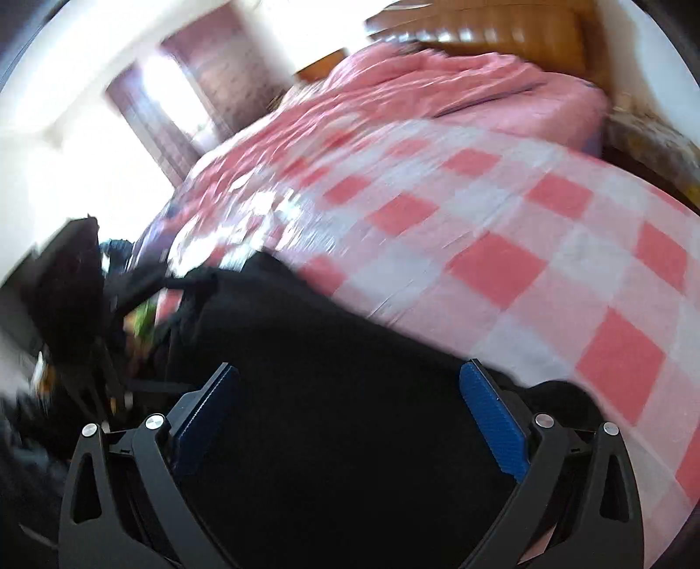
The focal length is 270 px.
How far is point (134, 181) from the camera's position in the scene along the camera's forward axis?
2842 mm

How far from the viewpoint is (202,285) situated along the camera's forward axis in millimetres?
202

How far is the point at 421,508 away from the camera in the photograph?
0.320 feet

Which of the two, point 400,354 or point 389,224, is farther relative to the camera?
point 389,224

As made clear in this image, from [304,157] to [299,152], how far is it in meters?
0.04

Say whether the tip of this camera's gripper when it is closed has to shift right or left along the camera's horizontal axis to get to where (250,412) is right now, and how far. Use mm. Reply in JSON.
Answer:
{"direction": "left", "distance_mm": 63}

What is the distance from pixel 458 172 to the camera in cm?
25.6

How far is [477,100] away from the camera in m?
0.62

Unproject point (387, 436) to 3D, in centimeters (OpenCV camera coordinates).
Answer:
(1.9, 7.7, 12.8)

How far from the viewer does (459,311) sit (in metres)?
0.17

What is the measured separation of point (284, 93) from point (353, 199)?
14.112ft

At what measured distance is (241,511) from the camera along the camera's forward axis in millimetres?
113

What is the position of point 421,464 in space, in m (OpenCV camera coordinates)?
(0.035, 0.087, 0.113)

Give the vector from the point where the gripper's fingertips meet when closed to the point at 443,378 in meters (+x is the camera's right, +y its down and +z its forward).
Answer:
(0.050, 0.012, 0.008)

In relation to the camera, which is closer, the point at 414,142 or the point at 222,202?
the point at 414,142

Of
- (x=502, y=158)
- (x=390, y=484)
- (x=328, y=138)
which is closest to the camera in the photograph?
(x=390, y=484)

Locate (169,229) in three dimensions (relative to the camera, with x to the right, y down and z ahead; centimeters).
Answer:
(-59.3, -20.1, 72.1)

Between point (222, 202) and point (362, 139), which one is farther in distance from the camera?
point (222, 202)

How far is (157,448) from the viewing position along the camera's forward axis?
0.05 metres

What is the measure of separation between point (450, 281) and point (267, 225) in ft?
0.94

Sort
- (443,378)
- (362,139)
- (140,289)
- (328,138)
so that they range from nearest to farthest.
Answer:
(443,378), (140,289), (362,139), (328,138)

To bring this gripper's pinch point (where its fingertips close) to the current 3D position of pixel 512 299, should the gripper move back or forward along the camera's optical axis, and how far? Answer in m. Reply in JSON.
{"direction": "forward", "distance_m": 0.023}

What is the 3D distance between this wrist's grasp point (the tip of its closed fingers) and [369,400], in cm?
2.9

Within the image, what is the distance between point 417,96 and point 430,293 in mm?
807

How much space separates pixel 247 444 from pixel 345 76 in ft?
5.56

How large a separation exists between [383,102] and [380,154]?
1.666ft

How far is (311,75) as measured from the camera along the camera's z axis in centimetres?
262.4
